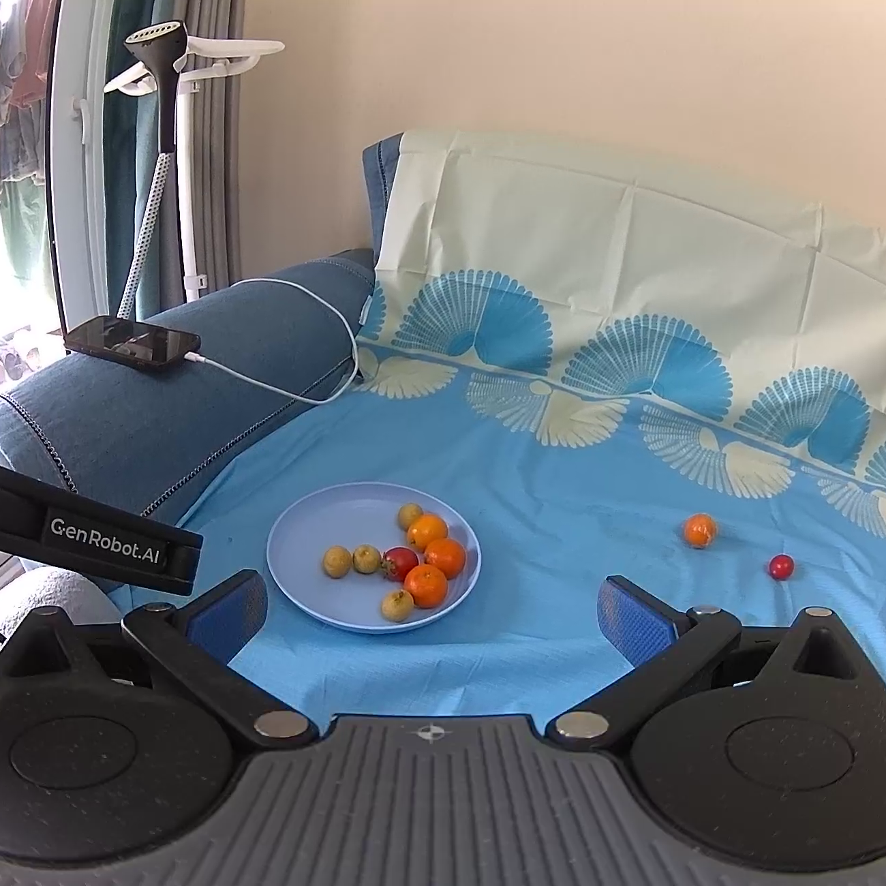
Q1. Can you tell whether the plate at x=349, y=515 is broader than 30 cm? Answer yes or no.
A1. no

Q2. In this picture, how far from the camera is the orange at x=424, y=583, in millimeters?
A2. Roughly 422 mm from the viewpoint.

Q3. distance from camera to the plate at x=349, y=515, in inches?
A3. Estimated at 20.2 in.

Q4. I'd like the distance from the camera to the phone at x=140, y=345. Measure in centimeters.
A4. Depth: 45.7 cm.

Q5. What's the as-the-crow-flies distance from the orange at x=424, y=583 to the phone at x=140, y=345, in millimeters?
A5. Around 371 mm, point to point.

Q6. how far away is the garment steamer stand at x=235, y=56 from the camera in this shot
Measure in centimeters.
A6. Somewhere near 62.7 cm.

